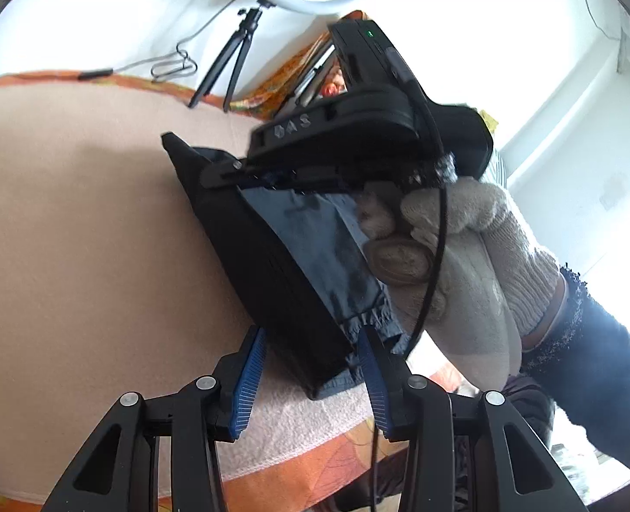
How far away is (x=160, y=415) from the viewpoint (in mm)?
59

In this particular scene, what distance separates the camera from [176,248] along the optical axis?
20.0 cm

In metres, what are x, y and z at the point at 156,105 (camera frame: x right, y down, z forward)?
(-0.250, -0.240, 0.318)

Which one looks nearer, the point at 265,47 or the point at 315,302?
the point at 315,302

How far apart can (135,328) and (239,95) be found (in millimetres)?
551

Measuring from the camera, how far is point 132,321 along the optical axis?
0.462 ft

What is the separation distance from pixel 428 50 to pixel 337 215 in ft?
2.089

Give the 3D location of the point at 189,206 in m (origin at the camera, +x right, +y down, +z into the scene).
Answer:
(-0.122, -0.048, 0.237)

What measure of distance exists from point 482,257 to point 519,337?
2.14 inches

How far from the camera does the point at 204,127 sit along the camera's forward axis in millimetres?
355

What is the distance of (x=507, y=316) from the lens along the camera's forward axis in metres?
0.117

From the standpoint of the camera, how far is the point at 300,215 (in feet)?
0.981

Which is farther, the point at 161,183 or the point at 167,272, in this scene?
the point at 161,183

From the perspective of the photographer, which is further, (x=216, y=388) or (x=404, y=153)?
(x=404, y=153)

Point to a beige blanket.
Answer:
(80, 235)

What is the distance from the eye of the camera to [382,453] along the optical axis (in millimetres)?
181

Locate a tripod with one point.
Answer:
[249,25]

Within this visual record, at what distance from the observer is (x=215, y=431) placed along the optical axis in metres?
0.060

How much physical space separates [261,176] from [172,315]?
4.49 inches
